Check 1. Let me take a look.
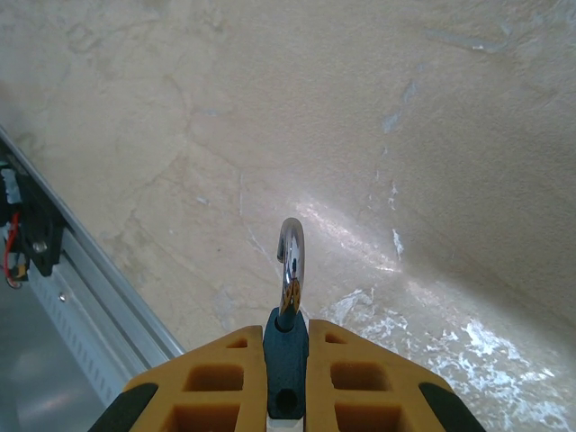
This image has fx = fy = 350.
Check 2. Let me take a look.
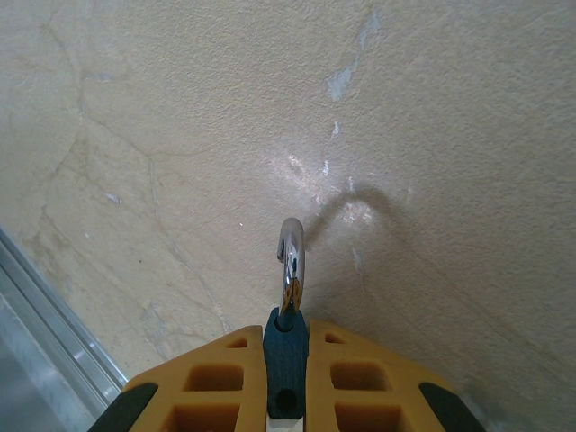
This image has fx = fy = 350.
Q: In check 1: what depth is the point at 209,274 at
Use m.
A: ~0.199 metres
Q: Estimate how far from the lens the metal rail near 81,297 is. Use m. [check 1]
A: ~0.307 metres
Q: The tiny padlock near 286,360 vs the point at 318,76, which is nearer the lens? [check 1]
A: the tiny padlock near 286,360
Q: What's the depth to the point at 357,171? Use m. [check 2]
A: ~0.081 metres
